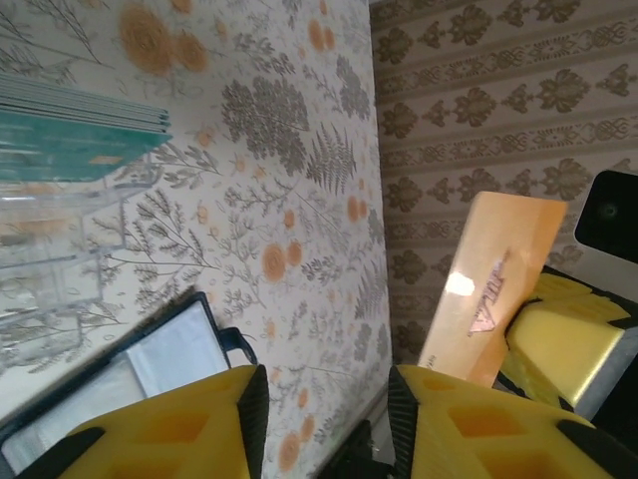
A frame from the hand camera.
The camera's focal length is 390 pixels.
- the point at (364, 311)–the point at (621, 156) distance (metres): 0.456
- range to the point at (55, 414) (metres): 0.202
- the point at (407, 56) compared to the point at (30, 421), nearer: point at (30, 421)
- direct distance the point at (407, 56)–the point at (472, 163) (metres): 0.239
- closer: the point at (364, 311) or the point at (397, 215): point at (364, 311)
